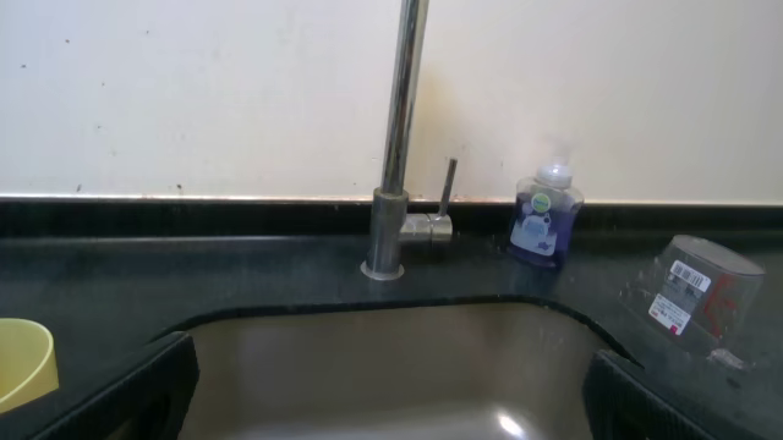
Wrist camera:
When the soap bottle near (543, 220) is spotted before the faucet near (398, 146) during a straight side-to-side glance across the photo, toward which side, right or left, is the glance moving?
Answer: Left.
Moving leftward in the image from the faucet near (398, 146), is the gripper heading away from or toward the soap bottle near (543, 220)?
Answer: Away from.
